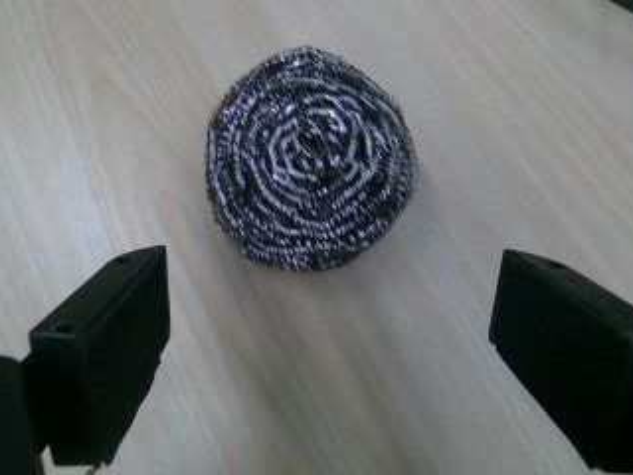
Operator: Determine the physical width of the round steel-wool scourer at pixel column 311, row 157.
Robot: approx. 5.8 cm
Operator: Where along the depth axis is the round steel-wool scourer at pixel column 311, row 157, counting from the camera?
Robot: approx. 11.3 cm
